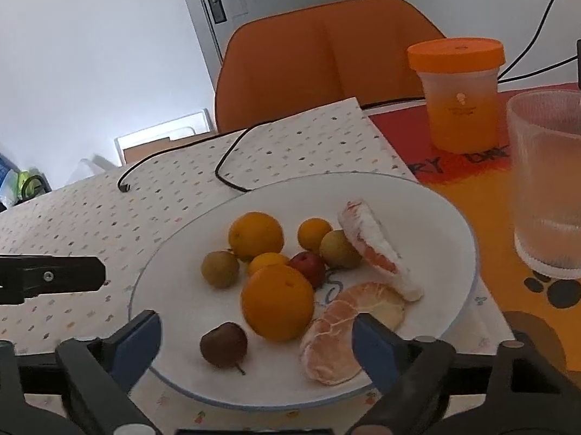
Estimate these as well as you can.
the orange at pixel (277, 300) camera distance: 20.6 cm
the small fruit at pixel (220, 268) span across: 2.4 cm
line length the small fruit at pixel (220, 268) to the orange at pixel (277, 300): 6.2 cm
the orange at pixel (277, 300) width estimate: 3.9 cm
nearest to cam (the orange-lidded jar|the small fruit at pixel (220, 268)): The small fruit
